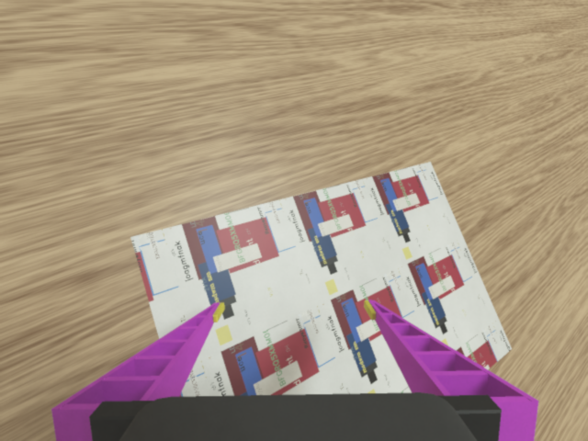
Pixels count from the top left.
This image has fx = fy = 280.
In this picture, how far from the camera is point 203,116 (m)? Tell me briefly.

Looking through the camera, point 203,116 is about 0.218 meters away.

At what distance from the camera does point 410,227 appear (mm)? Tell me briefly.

From where the picture was taken, point 410,227 is about 270 millimeters away.

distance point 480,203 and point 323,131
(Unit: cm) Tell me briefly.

Point 480,203 and point 323,131 are 20.8 centimeters apart.

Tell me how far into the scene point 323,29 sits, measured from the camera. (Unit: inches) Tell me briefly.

The z-distance from the camera to point 323,29 is 11.6 inches.

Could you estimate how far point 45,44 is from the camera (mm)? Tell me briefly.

From the lens, point 45,44 is about 187 millimeters away.

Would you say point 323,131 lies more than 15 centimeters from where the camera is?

yes

